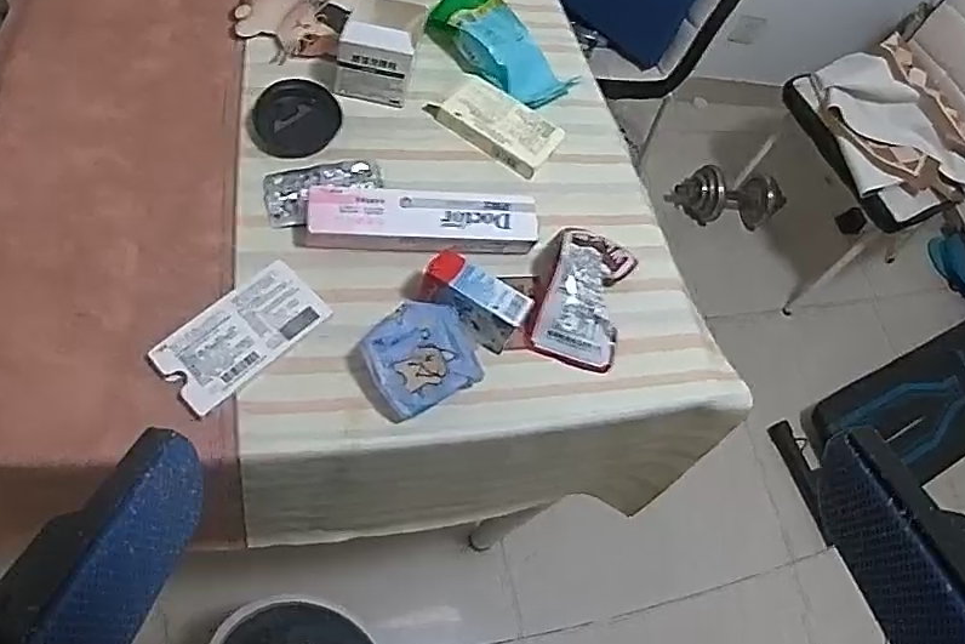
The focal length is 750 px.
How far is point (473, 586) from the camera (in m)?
1.133
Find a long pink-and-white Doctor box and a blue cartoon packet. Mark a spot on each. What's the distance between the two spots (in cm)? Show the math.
Long pink-and-white Doctor box: pixel (424, 223), depth: about 65.5 cm
Blue cartoon packet: pixel (415, 363), depth: about 56.5 cm
Gap across the image: about 10.6 cm
Depth gap = 65.5 - 56.5 = 9.0 cm
Distance = sqrt(gap across the image^2 + depth gap^2) = sqrt(10.6^2 + 9.0^2) = 13.9 cm
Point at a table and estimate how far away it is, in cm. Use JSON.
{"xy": [626, 398], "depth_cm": 62.4}
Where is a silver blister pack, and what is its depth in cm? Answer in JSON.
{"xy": [321, 184], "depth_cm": 67.3}
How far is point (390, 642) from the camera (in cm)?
103.7
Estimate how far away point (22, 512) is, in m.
0.496
